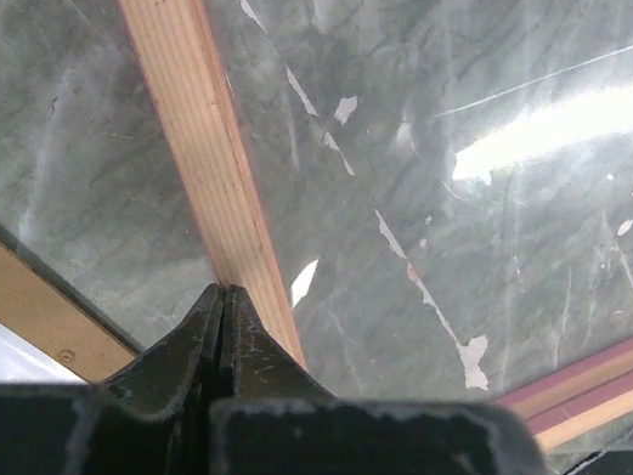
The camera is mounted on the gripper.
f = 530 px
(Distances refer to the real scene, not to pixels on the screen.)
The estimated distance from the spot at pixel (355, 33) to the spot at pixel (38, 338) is 129 mm.
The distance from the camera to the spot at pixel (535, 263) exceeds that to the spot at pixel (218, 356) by 129 mm.
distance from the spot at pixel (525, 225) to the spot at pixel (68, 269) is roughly 165 mm
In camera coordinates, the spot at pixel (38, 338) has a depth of 148 mm.
